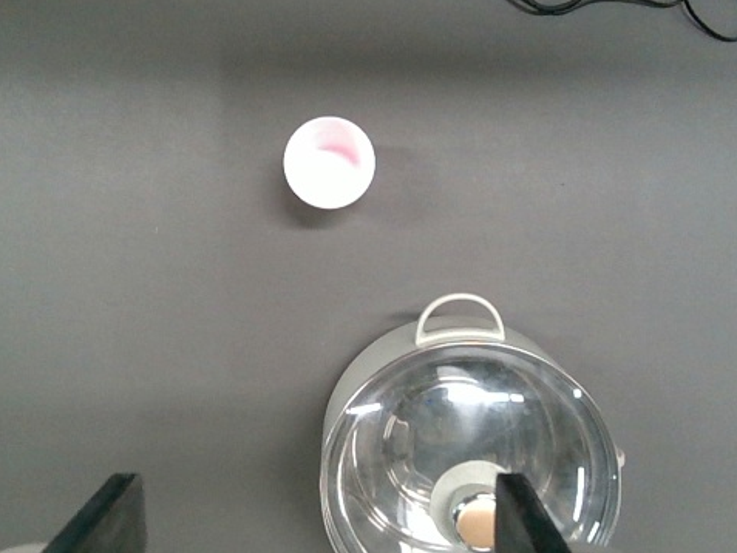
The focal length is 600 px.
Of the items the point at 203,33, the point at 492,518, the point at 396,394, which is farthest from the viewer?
the point at 203,33

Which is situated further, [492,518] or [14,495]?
[14,495]

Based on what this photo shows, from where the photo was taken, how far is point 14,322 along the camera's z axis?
23.21 inches

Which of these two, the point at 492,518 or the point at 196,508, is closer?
the point at 492,518

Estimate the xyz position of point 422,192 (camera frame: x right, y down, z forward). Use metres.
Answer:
(0.053, -0.082, 0.590)

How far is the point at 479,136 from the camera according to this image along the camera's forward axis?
1.927 feet

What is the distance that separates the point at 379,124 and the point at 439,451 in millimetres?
322

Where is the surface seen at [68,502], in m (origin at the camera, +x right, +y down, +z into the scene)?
(-0.312, 0.235, 0.604)

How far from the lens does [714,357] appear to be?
0.606 metres

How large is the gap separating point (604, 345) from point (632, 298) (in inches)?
2.10

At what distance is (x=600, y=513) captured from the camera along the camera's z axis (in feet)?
1.618

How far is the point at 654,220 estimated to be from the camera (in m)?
0.596

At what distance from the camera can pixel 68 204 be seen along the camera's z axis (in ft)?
1.912

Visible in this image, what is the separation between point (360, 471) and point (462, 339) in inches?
5.95

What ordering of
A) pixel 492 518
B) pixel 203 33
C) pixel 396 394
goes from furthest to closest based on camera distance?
pixel 203 33 > pixel 396 394 > pixel 492 518

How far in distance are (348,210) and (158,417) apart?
285 millimetres

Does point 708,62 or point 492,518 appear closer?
point 492,518

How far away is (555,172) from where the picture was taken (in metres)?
0.591

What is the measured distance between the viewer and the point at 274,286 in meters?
0.593

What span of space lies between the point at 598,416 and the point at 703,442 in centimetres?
22.0

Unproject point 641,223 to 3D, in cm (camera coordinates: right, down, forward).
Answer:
(26.8, -5.2, 59.6)

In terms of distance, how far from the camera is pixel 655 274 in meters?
0.599

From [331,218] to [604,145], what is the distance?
0.905ft
